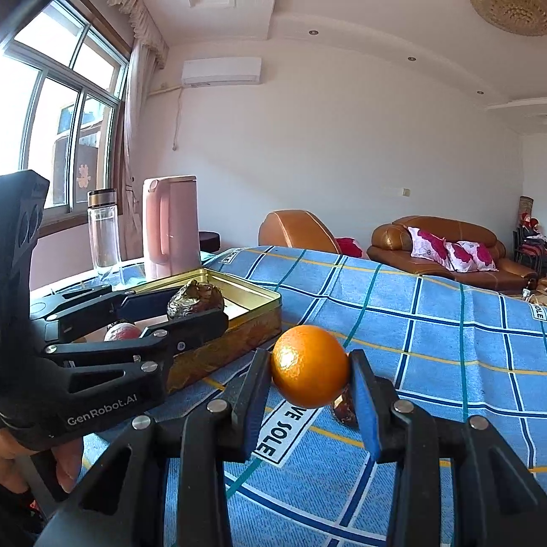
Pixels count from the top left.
### Which is horizontally closer to the image's right edge, the orange near [310, 363] or the pink jug near [170, 198]?
The orange

### If the pink jug near [170, 198] should be pushed toward the orange near [310, 363], do the fingers go on its left or right side in the camera image?
Left

### Which of the pink jug near [170, 198] or the orange near [310, 363] would a ball rolled straight from the camera at constant speed hit first, if aimed at each in turn?
The orange

### Advising a photographer using on-camera flash on two matching objects: which risks being overexposed, the orange near [310, 363] or the pink jug near [170, 198]?
The orange

